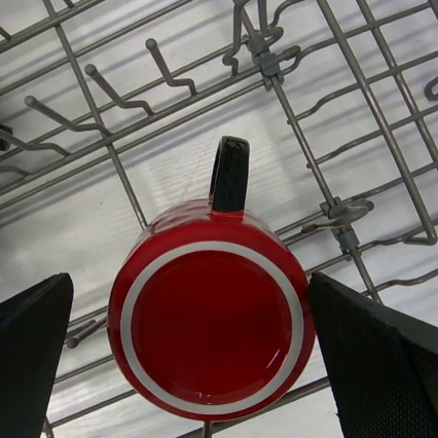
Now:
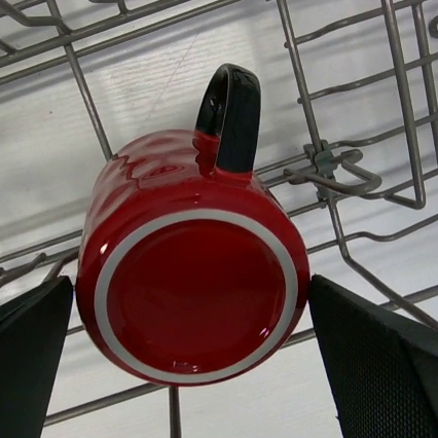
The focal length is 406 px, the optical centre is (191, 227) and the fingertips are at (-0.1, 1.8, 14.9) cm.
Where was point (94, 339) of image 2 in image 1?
[123, 370]
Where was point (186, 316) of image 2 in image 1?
[202, 341]
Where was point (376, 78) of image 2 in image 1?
[371, 136]
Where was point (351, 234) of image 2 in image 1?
[381, 284]
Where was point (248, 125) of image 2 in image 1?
[236, 174]
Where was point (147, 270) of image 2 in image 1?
[165, 298]
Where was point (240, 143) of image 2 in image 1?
[231, 188]
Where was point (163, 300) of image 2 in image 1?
[181, 326]
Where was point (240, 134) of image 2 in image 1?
[230, 181]
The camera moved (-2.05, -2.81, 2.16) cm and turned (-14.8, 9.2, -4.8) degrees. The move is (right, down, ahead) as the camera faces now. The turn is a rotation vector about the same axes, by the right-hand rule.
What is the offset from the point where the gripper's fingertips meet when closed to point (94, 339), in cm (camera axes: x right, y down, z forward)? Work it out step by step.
Match in image 1: (123, 370)
Lens distortion: small
With the camera's turn undone = (123, 370) rotated by (14.8, -9.2, 4.8) degrees = (51, 254)
Disparity in y = 254 − 339 = -85 px
Pixels from centre = 254 − 227 = 27 px
Depth = (focal length × move down − pixels from centre × move ahead) ÷ disparity = (406 × (-2.81) − 27 × 2.16) ÷ (-85) = (-1140.86 − 58.32) ÷ (-85) = -1199.18 ÷ (-85) = 14.1 cm
Right of the camera = (x − centre x) × depth ÷ focal length = (94 − 191) × 14.1 ÷ 406 = -3.4 cm
Down from the camera = (y − centre y) × depth ÷ focal length = (339 − 227) × 14.1 ÷ 406 = 3.9 cm
Offset = (right, down, depth) − fingertips = (-3.4, 3.9, 14.1) − (-0.1, 1.8, 14.9) = (-3.3, 2.1, -0.8) cm
Between the fingers? maybe
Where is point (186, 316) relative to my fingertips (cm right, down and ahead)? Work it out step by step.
Match in image 1: (202, 341)
Lens distortion: small
With the camera's turn undone = (202, 341) rotated by (14.8, -9.2, 4.8) degrees = (132, 232)
Disparity in y = 232 − 316 = -84 px
Pixels from centre = 232 − 227 = 5 px
Depth = (focal length × move down − pixels from centre × move ahead) ÷ disparity = (406 × (-2.81) − 5 × 2.16) ÷ (-84) = (-1140.86 − 10.8) ÷ (-84) = -1151.66 ÷ (-84) = 13.7 cm
Right of the camera = (x − centre x) × depth ÷ focal length = (186 − 191) × 13.7 ÷ 406 = -0.2 cm
Down from the camera = (y − centre y) × depth ÷ focal length = (316 − 227) × 13.7 ÷ 406 = 3.0 cm
Offset = (right, down, depth) − fingertips = (-0.2, 3.0, 13.7) − (-0.1, 1.8, 14.9) = (-0.1, 1.2, -1.2) cm
Between the fingers? yes
